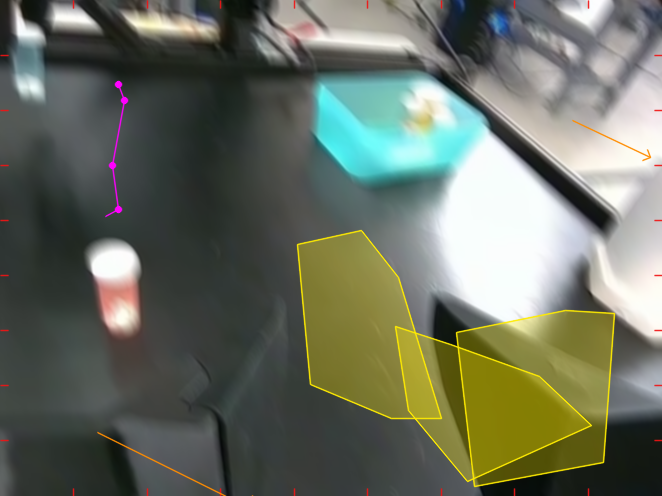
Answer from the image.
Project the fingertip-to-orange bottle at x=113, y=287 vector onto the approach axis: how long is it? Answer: 14.9 centimetres
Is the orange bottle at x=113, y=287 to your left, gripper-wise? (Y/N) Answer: Y
